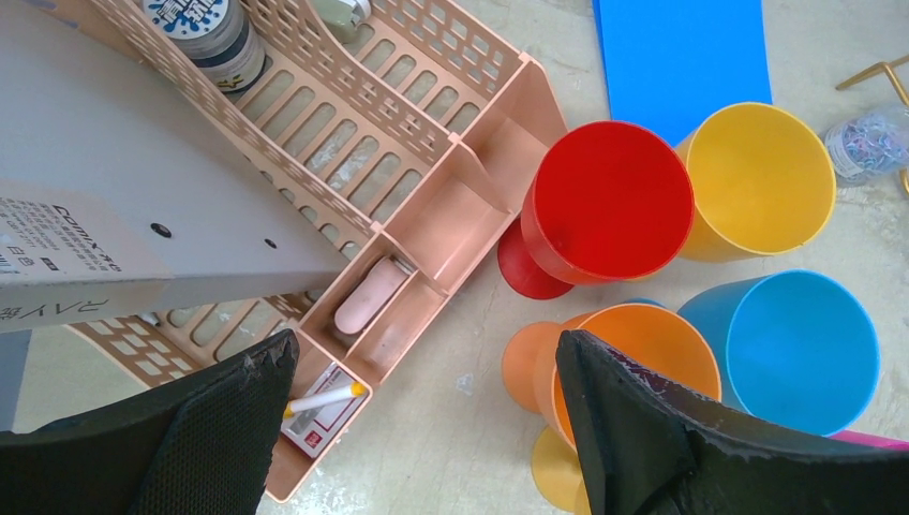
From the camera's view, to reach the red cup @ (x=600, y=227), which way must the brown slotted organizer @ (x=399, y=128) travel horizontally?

Right

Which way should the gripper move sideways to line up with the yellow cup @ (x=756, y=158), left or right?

Right

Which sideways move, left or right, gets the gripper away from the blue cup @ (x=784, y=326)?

Left

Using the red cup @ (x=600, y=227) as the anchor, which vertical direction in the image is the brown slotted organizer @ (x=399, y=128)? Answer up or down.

Up

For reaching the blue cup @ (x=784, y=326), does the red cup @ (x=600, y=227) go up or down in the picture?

Down

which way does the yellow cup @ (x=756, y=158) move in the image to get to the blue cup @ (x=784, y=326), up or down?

Down

